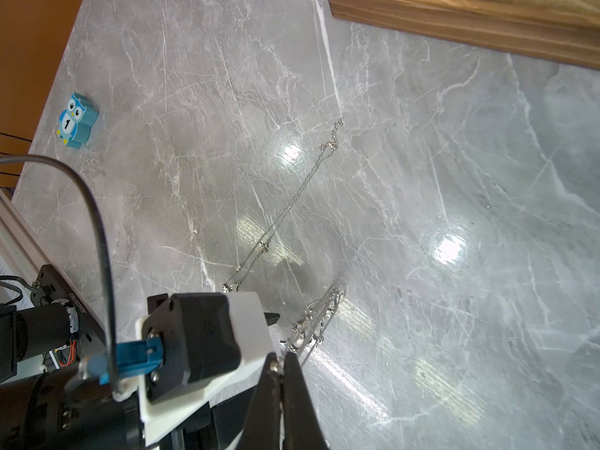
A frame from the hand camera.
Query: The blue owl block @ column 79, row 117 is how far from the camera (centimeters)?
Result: I'd say 36.2 centimeters.
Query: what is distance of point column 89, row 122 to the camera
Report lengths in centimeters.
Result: The depth is 37.3 centimeters.
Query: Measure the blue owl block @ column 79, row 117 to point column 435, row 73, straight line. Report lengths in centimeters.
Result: Estimated: 47.3 centimeters.
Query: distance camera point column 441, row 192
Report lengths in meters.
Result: Its depth is about 0.233 meters.
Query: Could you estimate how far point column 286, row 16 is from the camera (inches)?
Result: Roughly 11.0 inches from the viewpoint.
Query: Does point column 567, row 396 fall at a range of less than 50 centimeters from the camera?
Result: yes
